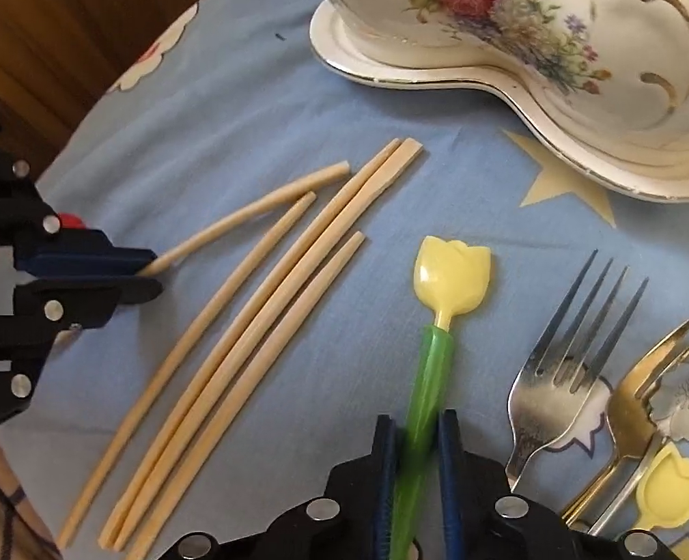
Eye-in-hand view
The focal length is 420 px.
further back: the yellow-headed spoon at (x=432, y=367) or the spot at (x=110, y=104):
spot at (x=110, y=104)
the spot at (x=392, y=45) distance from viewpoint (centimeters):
14
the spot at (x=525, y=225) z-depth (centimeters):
13
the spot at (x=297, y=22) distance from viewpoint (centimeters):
19
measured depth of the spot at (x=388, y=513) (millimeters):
77
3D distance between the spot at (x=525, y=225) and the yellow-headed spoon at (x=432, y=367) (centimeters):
6
